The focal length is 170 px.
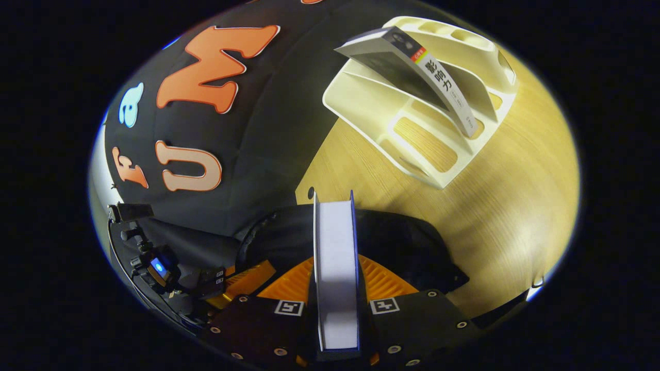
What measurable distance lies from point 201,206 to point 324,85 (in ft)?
2.787

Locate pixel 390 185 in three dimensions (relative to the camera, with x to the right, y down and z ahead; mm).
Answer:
(133, -11, 354)

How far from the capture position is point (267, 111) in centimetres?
46.2

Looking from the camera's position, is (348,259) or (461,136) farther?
(461,136)

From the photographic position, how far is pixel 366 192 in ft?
1.369

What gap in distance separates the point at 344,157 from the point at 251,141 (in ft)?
1.136

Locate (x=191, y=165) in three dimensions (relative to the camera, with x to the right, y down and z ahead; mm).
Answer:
(-565, -110, 482)

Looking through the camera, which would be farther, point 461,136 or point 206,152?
point 206,152

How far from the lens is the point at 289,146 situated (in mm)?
619

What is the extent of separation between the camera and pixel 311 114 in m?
0.534

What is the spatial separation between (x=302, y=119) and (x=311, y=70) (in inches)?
8.23

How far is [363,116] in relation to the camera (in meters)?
0.332

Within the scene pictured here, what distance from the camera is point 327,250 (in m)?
0.119

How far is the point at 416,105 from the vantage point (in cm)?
29.9

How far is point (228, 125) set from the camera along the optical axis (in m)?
0.442

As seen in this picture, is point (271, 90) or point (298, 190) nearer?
point (271, 90)

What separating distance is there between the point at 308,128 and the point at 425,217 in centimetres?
52.2

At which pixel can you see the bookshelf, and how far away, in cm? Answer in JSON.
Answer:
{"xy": [438, 159], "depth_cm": 25.5}
